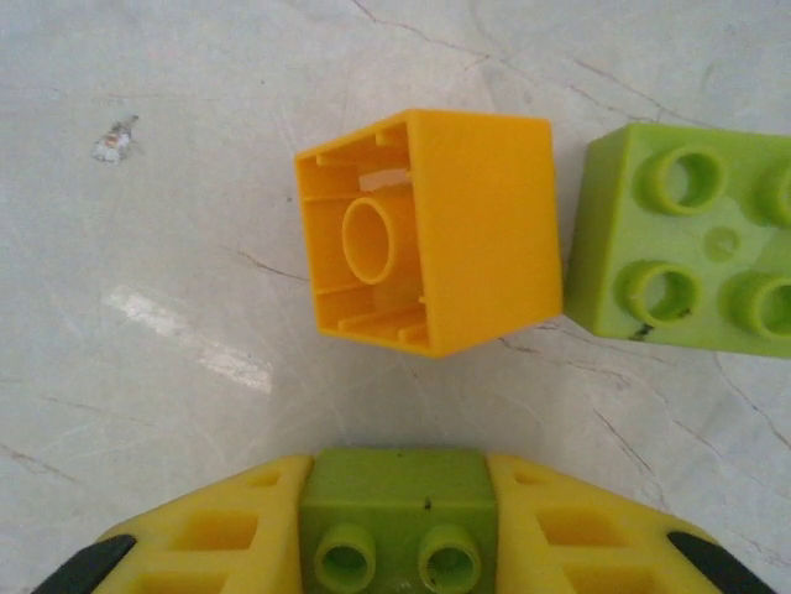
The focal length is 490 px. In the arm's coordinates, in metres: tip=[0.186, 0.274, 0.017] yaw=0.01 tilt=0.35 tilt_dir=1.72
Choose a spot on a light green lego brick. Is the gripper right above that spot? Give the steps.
Light green lego brick: pixel (396, 495)
Spot straight below the gripper: (397, 482)
Offset right in the picture ≈ 0.001 m
Offset up in the picture ≈ 0.006 m (as if seen from straight overhead; perspective puts the point's pixel below the landing spot)
Picture right, in the arm's axes = (cos(yaw), sin(yaw)) = (cos(0.01), sin(0.01)) = (1.000, 0.010)
Picture up, in the arm's axes = (-sin(yaw), cos(yaw)) = (-0.010, 1.000)
Move = offset right × picture right + offset up × picture up = 0.001 × (1.000, 0.010) + 0.006 × (-0.010, 1.000) = (0.001, 0.006) m
New position = tip + move = (0.186, 0.274) + (0.001, 0.006) = (0.187, 0.280) m
Distance to move = √(0.001² + 0.006²) = 0.006 m
Lined up (within 0.02 m)? 0.006 < 0.02, so yes
